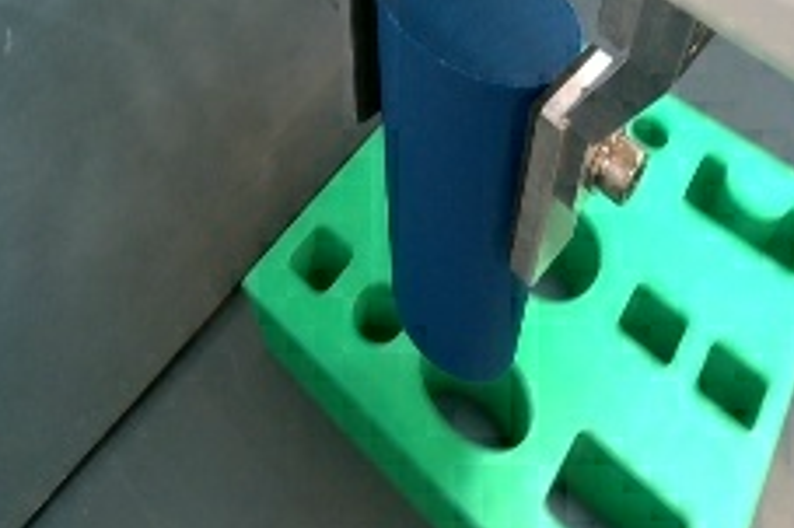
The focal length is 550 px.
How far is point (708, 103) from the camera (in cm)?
39.8
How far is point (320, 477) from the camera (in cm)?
27.7
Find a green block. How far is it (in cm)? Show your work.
Position in the image: (610, 484)
Edges: (433, 519), (784, 168)
Size in pixels = √((784 − 433)² + (519 − 168)²) = 496 px
Real size ≈ 23.9 cm
Depth = focal length × real size ÷ size in pixels = 550 × 23.9 ÷ 496 = 26.5 cm
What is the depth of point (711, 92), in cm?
40.2
